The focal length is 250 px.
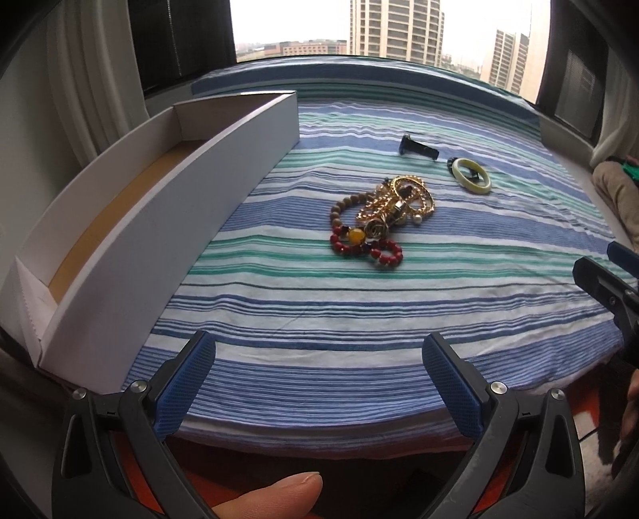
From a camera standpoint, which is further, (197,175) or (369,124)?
(369,124)

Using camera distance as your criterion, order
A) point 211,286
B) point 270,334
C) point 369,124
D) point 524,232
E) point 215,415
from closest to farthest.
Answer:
point 215,415 < point 270,334 < point 211,286 < point 524,232 < point 369,124

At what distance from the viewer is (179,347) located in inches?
7.66

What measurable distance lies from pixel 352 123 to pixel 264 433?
22.07 inches

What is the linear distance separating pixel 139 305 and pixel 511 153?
79.8cm

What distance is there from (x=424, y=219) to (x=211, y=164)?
0.26 m

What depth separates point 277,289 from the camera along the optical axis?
0.763 ft

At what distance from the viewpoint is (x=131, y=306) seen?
174mm

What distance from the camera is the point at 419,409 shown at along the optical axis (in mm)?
156

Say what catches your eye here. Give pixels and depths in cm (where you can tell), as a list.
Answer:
- striped cloth (340, 311): 21.7 cm
- long white open box (159, 224): 18.9 cm
- pale green bangle (473, 175)

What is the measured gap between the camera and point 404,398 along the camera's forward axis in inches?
6.57

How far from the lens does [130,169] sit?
365mm

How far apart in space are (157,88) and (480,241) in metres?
1.11

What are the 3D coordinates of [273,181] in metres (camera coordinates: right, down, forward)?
(-0.063, -0.121, 0.341)

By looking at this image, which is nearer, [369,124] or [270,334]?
[270,334]

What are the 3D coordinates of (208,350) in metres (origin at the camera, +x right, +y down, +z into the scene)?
(-0.050, 0.039, 0.101)

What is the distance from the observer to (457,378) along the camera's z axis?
7.3 cm

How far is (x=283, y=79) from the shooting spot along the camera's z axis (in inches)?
22.08
